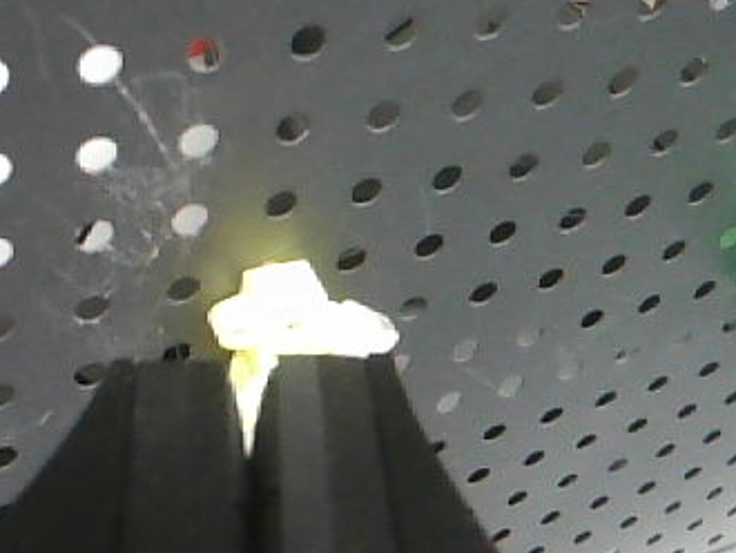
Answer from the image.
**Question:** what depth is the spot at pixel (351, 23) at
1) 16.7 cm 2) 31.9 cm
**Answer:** 1)

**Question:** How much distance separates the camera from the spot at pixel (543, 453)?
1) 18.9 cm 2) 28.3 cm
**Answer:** 2)

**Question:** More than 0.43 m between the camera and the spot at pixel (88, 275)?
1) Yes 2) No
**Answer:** 2)

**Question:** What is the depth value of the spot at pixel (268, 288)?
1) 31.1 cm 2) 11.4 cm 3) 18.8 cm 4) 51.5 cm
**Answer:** 3)

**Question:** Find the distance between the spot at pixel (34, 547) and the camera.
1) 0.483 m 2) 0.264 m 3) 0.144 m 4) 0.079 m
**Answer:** 4)

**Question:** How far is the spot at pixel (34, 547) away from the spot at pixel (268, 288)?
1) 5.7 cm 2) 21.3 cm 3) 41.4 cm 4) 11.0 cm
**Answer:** 4)

